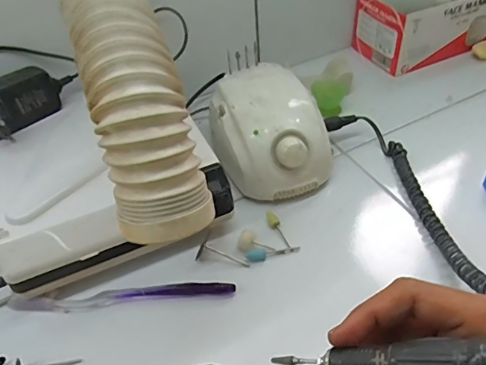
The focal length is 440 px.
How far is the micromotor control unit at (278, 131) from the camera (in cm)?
46.2
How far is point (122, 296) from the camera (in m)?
0.363
